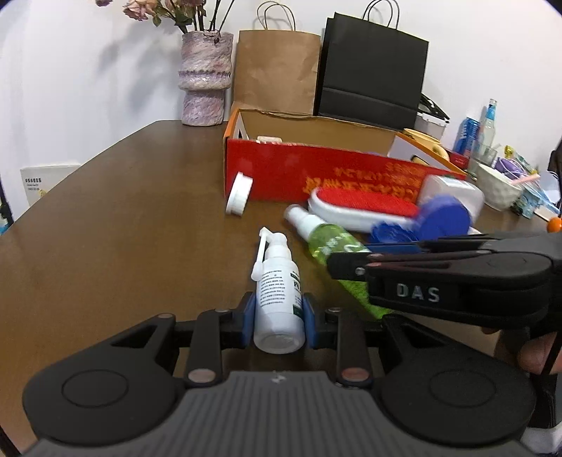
(1) If the blue lid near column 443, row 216 swapped spots with whatever lies at the centre of the frame, would the centre item head right or left?
[A] right [B] left
Solution: A
(2) In image pixel coordinates, with x growing rightward, does the white spray bottle near column 278, row 324 have a larger x value than the blue lid?
[A] no [B] yes
Solution: A
(3) Does a leftward nudge carry the black bag near column 371, row 69 away from the centre or toward the centre of the image?
[A] away from the centre [B] toward the centre
Solution: B
(4) With x set to the white cap near column 239, row 195's center column, would img[:, :x] contain the green bottle near column 325, row 238's center?
[A] no [B] yes
Solution: A
(5) In pixel coordinates with the origin at the top-left and y increasing downward, which has the larger y value: the white spray bottle near column 278, row 324 or the white cap near column 239, row 195?
[A] the white cap [B] the white spray bottle
Solution: B
(6) For an observer way out past the white cap near column 239, row 195 and the white spray bottle near column 278, row 324, facing the camera, which would be the foreground object, the white spray bottle near column 278, row 324 or the white cap near column 239, row 195?
[A] the white cap [B] the white spray bottle
Solution: A
